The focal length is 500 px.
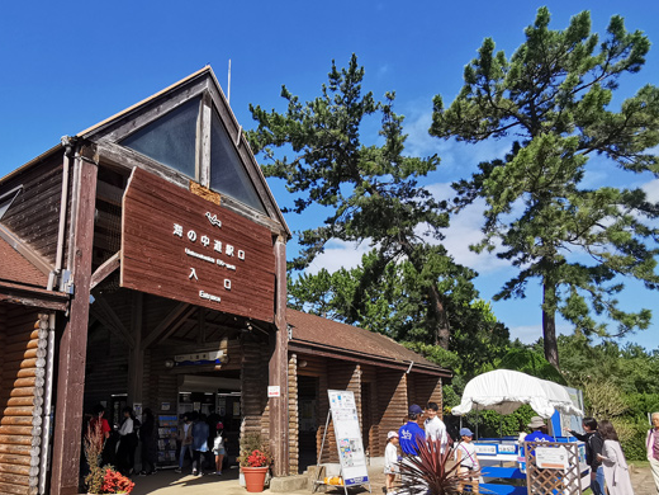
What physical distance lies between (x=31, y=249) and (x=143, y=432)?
7.06m

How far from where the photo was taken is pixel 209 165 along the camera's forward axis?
439 inches

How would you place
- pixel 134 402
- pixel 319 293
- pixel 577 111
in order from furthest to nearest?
pixel 319 293 > pixel 577 111 > pixel 134 402

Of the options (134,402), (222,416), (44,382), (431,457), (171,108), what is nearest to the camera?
(431,457)

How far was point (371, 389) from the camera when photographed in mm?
18317

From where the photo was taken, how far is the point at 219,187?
11362mm

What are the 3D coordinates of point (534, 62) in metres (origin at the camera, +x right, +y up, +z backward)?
(8.76, 7.89, -24.99)

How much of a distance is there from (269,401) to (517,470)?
5.83 meters

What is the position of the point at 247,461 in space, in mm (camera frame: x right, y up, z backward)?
(-1924, -5024, -10965)

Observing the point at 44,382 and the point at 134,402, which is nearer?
the point at 44,382

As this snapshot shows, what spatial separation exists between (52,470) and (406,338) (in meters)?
21.5

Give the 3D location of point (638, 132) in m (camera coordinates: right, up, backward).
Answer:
(12.63, 4.53, -23.87)

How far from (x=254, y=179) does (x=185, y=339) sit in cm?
554

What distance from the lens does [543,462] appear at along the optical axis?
9.33 metres

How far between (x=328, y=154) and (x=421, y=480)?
69.9ft

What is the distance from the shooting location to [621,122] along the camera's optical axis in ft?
77.4

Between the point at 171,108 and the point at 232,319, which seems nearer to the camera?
the point at 171,108

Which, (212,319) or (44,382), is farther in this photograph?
(212,319)

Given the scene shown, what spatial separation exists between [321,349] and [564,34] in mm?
18626

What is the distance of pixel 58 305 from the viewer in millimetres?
7340

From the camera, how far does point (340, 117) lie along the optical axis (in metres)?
25.6

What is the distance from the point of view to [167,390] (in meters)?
14.3

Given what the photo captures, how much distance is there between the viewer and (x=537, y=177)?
22214mm
